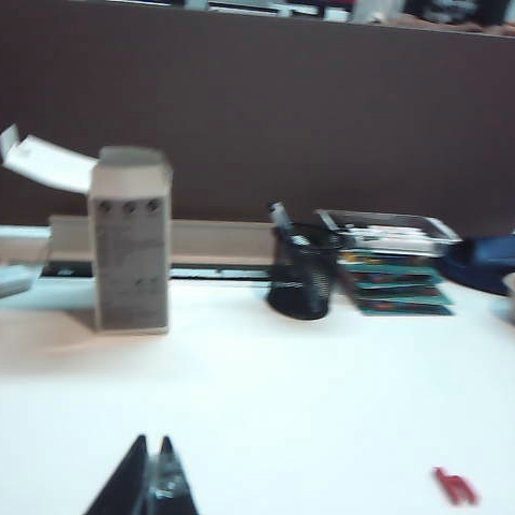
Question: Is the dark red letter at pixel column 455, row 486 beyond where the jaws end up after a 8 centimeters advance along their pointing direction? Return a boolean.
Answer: True

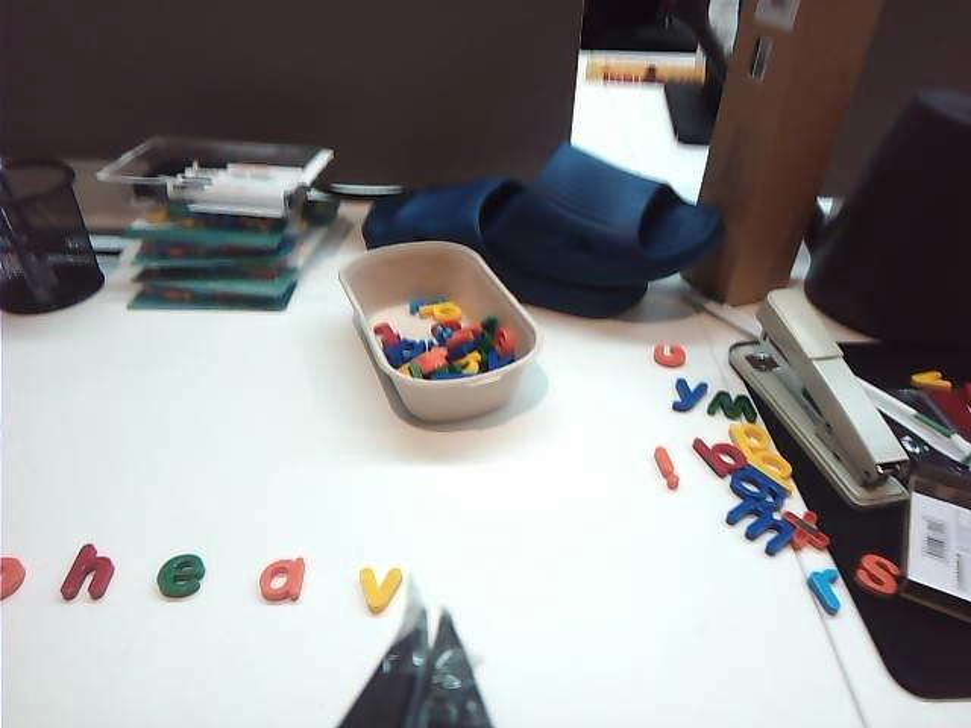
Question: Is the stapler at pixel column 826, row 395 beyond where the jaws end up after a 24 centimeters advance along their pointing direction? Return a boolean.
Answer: True

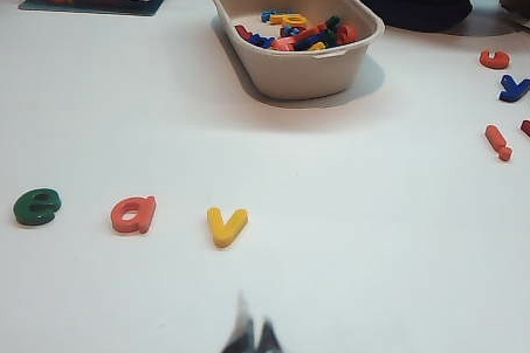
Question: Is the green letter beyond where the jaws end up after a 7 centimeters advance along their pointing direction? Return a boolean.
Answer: True

